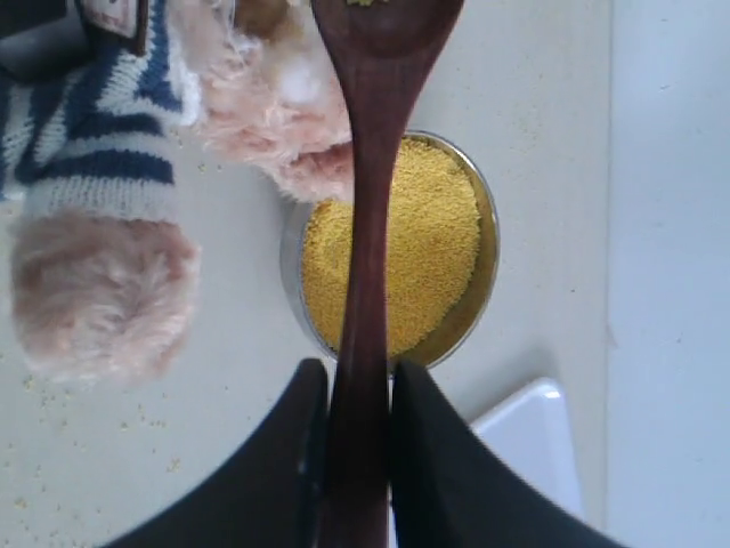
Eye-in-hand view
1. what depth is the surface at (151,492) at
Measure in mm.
The surface at (151,492) sits about 313 millimeters away.
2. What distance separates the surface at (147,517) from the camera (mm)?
Roughly 314 millimeters from the viewpoint.
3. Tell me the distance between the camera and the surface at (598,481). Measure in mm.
Roughly 547 millimeters.
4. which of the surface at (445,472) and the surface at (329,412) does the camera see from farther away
Farther: the surface at (329,412)
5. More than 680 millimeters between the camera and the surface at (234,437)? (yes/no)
No
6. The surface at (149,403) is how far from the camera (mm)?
Approximately 308 millimeters.
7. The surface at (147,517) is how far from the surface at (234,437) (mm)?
About 60 millimeters apart.
